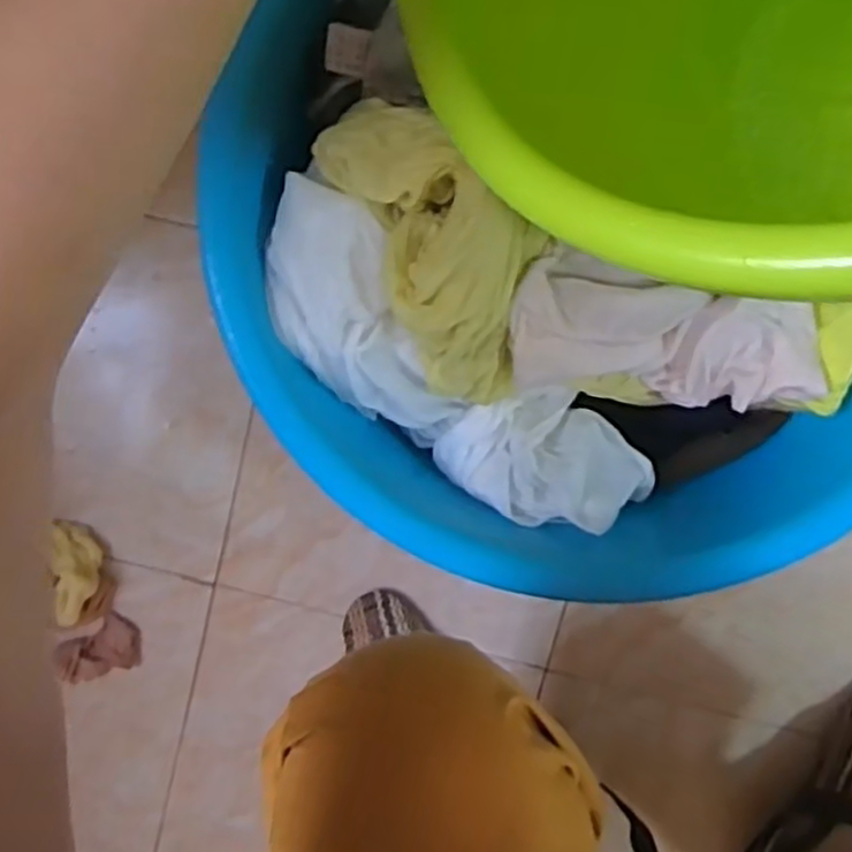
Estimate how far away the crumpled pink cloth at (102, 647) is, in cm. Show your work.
Edges: (54, 662), (140, 631)
Real size ≈ 8.0 cm
Apparent size = √((140 - 54)² + (662 - 631)²) = 91 px
Focal length ≈ 800 px
Distance = focal length × real size / apparent size = 800 × 8.0 / 91 = 70.3 cm
